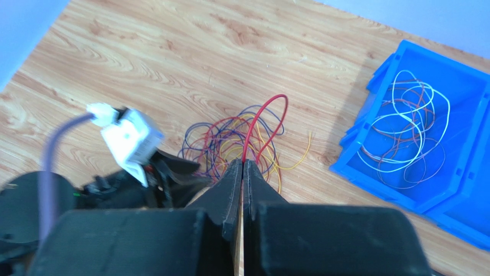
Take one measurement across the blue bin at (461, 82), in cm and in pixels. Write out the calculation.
True span ~ 25.2 cm
Edges: (385, 200), (445, 57)
Apparent span = sqrt((445 - 385)**2 + (200 - 57)**2) = 155 px
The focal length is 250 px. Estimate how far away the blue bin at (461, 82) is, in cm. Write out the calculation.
Distance from the camera = focal length * true span / apparent span = 250 * 25.2 / 155 = 40.6 cm
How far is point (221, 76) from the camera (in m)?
0.529
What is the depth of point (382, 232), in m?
0.032
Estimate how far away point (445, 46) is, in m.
0.526
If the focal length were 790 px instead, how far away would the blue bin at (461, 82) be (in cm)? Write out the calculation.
Distance from the camera = focal length * true span / apparent span = 790 * 25.2 / 155 = 128.4 cm
